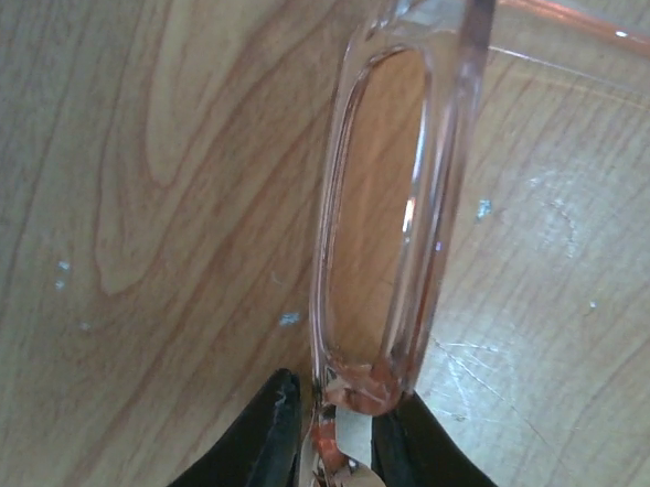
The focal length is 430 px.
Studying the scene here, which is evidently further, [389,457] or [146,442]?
[146,442]

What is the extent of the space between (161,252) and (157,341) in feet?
0.064

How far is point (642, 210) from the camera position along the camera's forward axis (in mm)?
94

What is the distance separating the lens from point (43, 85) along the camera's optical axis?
8.3cm

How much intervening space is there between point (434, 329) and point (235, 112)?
6.3cm

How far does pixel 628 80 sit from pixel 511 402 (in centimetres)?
7.6

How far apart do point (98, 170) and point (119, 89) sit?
16 mm

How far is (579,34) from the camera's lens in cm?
8.7

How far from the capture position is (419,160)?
0.090m

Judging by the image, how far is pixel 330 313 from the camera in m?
0.095

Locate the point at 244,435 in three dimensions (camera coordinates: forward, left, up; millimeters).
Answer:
(65, 12, -29)

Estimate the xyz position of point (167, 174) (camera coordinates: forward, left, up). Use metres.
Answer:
(0.088, 0.032, 0.014)

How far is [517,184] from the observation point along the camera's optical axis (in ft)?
0.301

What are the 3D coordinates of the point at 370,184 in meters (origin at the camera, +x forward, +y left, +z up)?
(0.090, -0.009, 0.012)

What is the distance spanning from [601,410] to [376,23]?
4.06 inches

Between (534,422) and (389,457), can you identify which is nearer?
(389,457)

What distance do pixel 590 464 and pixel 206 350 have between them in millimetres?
98

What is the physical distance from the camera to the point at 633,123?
3.57 inches

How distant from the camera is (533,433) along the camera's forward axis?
0.103 metres

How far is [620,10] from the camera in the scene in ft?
0.283
